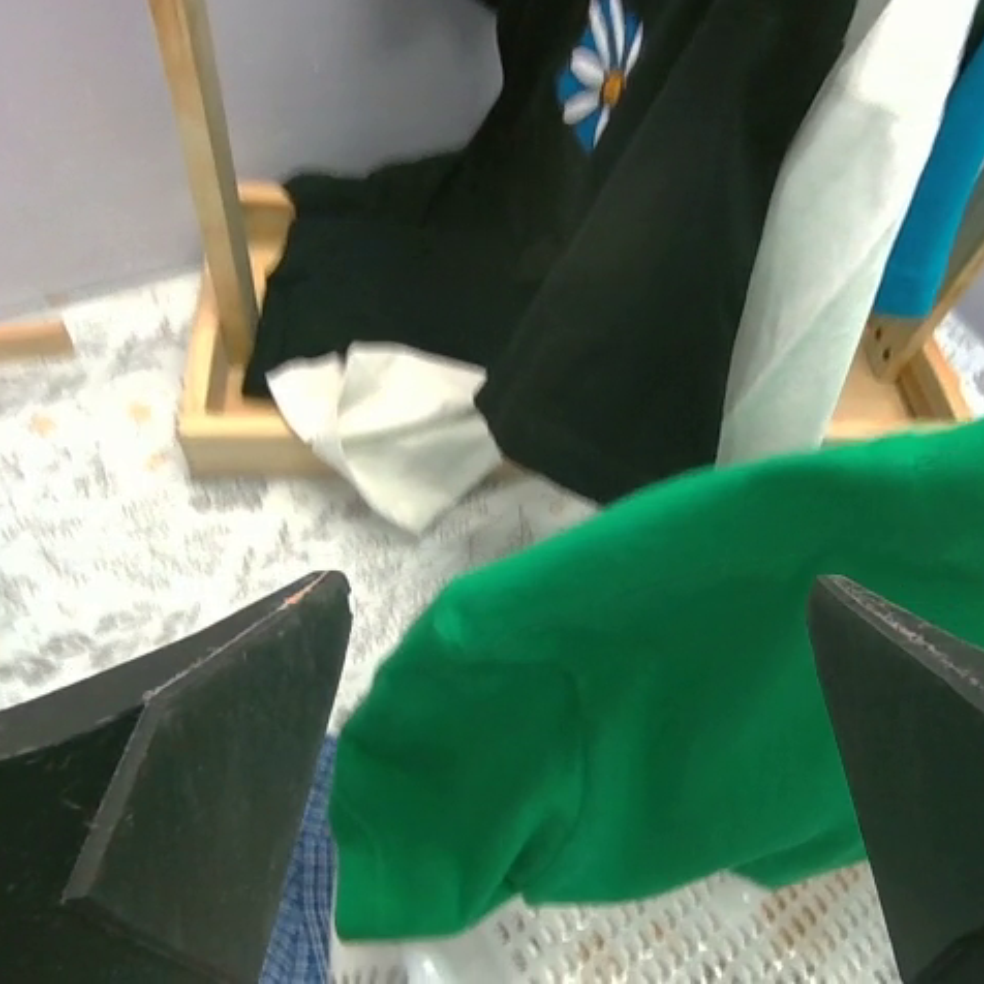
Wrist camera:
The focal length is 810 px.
Straight-line range from the fingertips to the green shirt located at (608, 776): 11 cm.
For the fingertips to be even with the t-shirt located at (567, 255), the arm must advance 21 cm.
